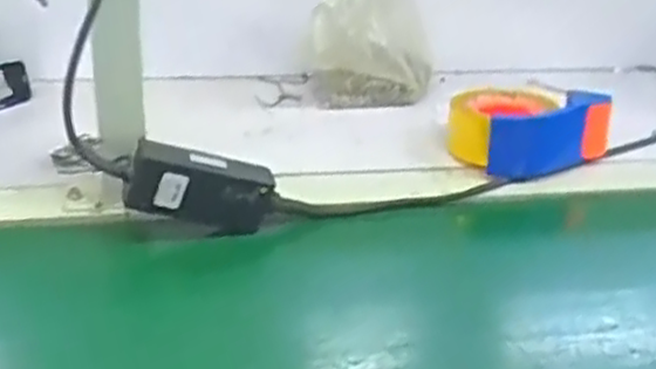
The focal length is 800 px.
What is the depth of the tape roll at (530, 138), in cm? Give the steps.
Endpoints: (447, 132), (609, 132)
Actual size ≈ 16.3 cm
Size in pixels = 609 - 447 = 162 px
Depth = focal length × actual size / size in pixels = 800 × 16.3 / 162 = 80.5 cm
